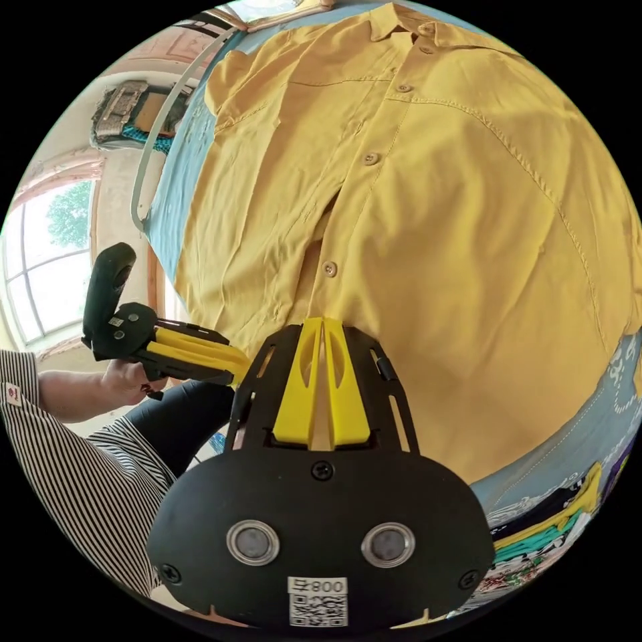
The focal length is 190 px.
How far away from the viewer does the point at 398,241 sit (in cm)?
11.1

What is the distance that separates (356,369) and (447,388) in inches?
3.89

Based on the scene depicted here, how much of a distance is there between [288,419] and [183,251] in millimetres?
364

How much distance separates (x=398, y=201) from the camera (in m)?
0.100

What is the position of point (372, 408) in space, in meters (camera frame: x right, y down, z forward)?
(0.020, 0.032, 0.069)

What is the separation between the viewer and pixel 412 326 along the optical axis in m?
0.127

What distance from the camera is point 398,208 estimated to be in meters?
0.102

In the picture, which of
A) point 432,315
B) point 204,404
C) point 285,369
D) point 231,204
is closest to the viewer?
point 285,369

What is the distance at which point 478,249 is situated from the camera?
0.294 feet

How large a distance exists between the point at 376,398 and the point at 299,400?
1.24 inches

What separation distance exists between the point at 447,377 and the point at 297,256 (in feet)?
0.521

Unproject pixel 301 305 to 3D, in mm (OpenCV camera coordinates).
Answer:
(-20, -21, 175)

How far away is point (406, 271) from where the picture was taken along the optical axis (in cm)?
11.7

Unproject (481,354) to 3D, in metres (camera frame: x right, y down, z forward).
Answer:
(0.118, 0.019, 0.108)

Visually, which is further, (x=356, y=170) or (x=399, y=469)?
(x=356, y=170)

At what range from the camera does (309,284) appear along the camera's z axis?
0.163m

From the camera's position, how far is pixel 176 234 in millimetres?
311

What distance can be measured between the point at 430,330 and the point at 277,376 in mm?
108

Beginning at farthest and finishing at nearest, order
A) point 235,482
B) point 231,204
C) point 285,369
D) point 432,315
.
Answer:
point 231,204 → point 432,315 → point 285,369 → point 235,482

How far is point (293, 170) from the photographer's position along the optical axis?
144 millimetres

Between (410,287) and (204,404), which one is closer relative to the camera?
(410,287)

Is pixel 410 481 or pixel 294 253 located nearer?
pixel 410 481
